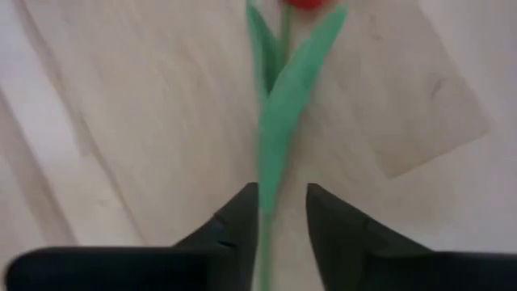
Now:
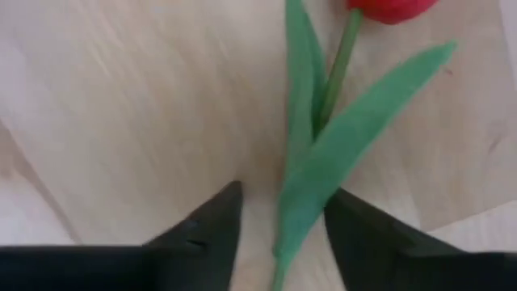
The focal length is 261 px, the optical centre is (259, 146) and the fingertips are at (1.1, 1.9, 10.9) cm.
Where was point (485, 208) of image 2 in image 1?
[440, 153]
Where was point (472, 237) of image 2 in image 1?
[436, 182]
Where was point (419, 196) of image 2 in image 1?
[376, 146]
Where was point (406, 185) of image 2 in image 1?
[361, 136]
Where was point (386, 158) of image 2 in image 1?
[342, 117]
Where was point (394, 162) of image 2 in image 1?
[348, 119]
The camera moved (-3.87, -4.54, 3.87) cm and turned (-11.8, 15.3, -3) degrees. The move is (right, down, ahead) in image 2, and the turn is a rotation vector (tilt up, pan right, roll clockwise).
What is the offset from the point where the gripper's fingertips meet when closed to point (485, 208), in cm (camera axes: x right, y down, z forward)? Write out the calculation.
In image 1: (440, 153)
Lens distortion: small
With the camera's turn undone = (440, 153) rotated by (11.8, -15.3, 3) degrees = (353, 108)
Parallax in x = 353 - 485 = -132 px
Pixels from centre = 353 - 259 = 94 px
Depth = (focal length · move right - pixels from centre · move ahead) / parallax = (261 · (-3.87) - 94 · 3.87) / (-132) = (-1010.07 - 363.78) / (-132) = -1373.85 / (-132) = 10.4 cm
Right of the camera = (x - centre x) · depth / focal length = (485 - 259) · 10.4 / 261 = 9.0 cm
Down from the camera = (y - centre y) · depth / focal length = (208 - 146) · 10.4 / 261 = 2.5 cm
From the fingertips = (right, down, depth) - fingertips = (9.0, 2.5, 10.4) - (1.1, 1.9, 10.9) = (7.9, 0.6, -0.5) cm
If I closed now, would that point be between the fingertips? no
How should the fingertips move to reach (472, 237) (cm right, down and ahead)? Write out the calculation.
In image 1: (436, 182)
Lens distortion: small
With the camera's turn undone = (436, 182) rotated by (11.8, -15.3, 3) degrees = (346, 133)
Parallax in x = 346 - 472 = -126 px
Pixels from centre = 346 - 259 = 87 px
Depth = (focal length · move right - pixels from centre · move ahead) / parallax = (261 · (-3.87) - 87 · 3.87) / (-126) = (-1010.07 - 336.69) / (-126) = -1346.76 / (-126) = 10.7 cm
Right of the camera = (x - centre x) · depth / focal length = (472 - 259) · 10.7 / 261 = 8.7 cm
Down from the camera = (y - centre y) · depth / focal length = (237 - 146) · 10.7 / 261 = 3.7 cm
From the fingertips = (right, down, depth) - fingertips = (8.7, 3.7, 10.7) - (1.1, 1.9, 10.9) = (7.6, 1.8, -0.2) cm
If I closed now, would that point be between the fingertips? no
